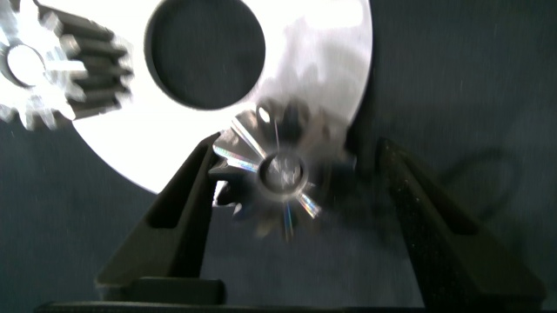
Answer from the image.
Question: Of the two, the round silver plate seen at (304, 52) and the surface at (338, 215), which one is farther back? Answer in JSON.
Answer: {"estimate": "surface at (338, 215)"}

Question: The smaller gear seen at (278, 170) further away than the surface at (290, 245)? Answer in JSON.
Answer: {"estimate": false}

Question: For this image, is the surface at (19, 284) less than 30 cm away from the camera? Answer in JSON.
Answer: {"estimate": true}

Question: Could you figure out which of the surface at (31, 19) and the surface at (283, 271) is farther away? Answer in JSON.
Answer: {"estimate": "surface at (283, 271)"}

Question: For this image, determine the depth of the surface at (444, 219). In centimeters, please. Roughly is fine. Answer in JSON.
Answer: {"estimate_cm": 9}

